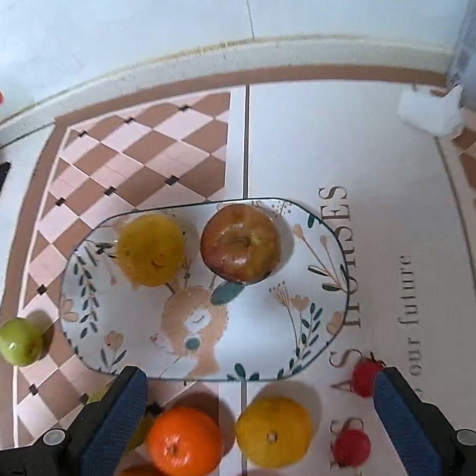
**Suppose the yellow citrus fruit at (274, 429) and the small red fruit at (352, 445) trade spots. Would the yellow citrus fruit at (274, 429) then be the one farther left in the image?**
no

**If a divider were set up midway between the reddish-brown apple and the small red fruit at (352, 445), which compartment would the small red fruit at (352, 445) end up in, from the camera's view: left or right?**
right

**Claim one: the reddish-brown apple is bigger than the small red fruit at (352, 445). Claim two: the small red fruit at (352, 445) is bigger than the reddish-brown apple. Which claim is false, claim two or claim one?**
claim two

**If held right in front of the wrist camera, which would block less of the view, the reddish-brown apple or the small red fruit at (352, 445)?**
the small red fruit

